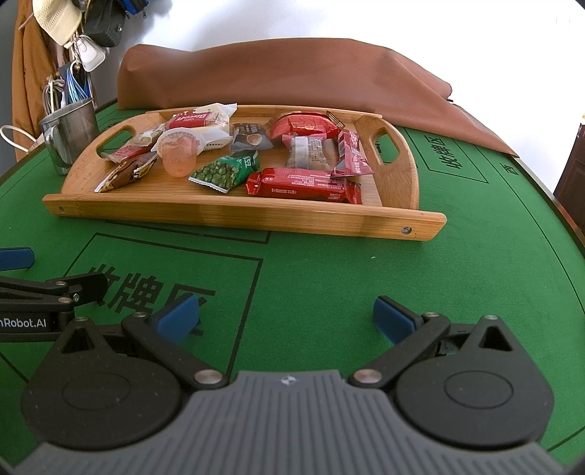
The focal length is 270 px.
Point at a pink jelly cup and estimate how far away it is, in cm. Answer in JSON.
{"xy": [179, 153], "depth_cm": 23.4}
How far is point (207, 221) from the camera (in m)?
0.20
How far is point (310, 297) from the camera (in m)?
0.17
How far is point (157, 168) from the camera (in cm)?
25.7
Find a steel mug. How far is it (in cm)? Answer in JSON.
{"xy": [68, 132], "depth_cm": 25.2}
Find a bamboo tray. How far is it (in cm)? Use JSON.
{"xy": [255, 216], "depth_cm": 19.3}
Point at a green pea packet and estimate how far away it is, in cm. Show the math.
Location: (228, 171)
Edges: (203, 185), (258, 156)
Apparent size = sqrt((258 - 203)^2 + (185 - 156)^2) = 62 px
Actual size ≈ 5.3 cm
Depth = focal length * actual size / apparent size = 270 * 5.3 / 62 = 23.1 cm
